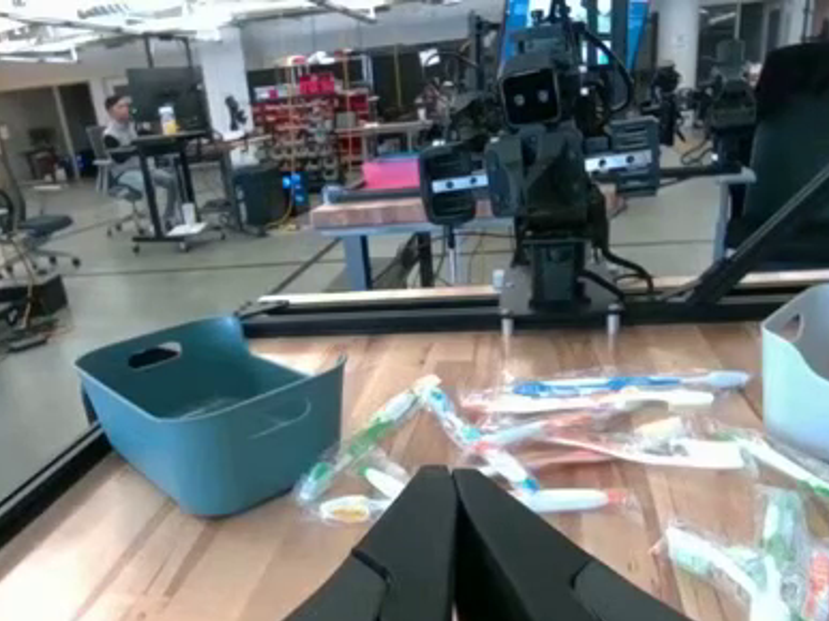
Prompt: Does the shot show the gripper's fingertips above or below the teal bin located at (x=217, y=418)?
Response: Below

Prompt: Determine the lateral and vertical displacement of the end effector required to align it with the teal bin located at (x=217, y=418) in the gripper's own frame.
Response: Left by 11.6 centimeters / down by 10.4 centimeters

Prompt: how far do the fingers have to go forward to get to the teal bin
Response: About 29.4 centimeters

